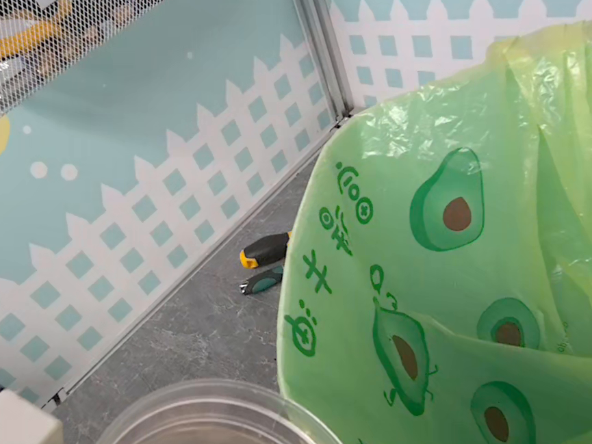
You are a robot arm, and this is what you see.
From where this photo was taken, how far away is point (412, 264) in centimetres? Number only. 29.6
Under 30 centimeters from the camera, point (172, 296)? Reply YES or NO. NO
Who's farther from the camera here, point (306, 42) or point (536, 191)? point (306, 42)
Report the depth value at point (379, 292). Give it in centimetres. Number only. 28.3
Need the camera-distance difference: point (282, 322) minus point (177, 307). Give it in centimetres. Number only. -44.1
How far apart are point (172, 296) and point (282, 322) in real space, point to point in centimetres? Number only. 49.6
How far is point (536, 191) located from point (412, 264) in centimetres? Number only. 7.7
